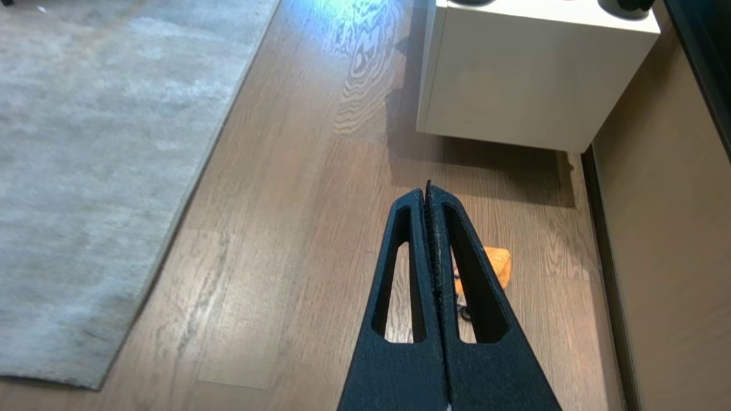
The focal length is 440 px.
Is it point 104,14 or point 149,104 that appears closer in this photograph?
point 149,104

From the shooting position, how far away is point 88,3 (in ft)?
4.50

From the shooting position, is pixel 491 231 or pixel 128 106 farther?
pixel 128 106

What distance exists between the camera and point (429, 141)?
1.11 metres

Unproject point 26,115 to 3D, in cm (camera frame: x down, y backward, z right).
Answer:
(-21.8, -110.2, -82.2)

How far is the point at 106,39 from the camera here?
1278 millimetres

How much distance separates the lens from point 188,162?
40.77 inches

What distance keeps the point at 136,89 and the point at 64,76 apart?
196mm

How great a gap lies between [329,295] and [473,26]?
560 millimetres

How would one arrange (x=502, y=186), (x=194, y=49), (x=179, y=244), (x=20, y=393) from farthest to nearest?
(x=194, y=49) > (x=502, y=186) > (x=179, y=244) > (x=20, y=393)

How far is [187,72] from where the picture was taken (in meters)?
1.22

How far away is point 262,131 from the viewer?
1105mm

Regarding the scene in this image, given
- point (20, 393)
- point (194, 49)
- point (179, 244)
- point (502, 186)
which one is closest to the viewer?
point (20, 393)

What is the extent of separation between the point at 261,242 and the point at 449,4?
580 millimetres

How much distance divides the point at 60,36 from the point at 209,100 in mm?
508

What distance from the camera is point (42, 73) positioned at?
1.19 meters

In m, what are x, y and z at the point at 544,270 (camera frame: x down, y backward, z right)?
(0.137, -0.910, 0.380)

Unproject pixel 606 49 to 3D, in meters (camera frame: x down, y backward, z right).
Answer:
(-0.277, -0.761, 0.428)

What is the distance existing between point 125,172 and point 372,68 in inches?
27.19

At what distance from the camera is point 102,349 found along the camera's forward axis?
2.544 feet

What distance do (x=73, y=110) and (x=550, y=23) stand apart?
1.11 meters

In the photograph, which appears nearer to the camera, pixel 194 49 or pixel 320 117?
pixel 320 117

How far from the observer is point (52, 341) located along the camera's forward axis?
0.77m
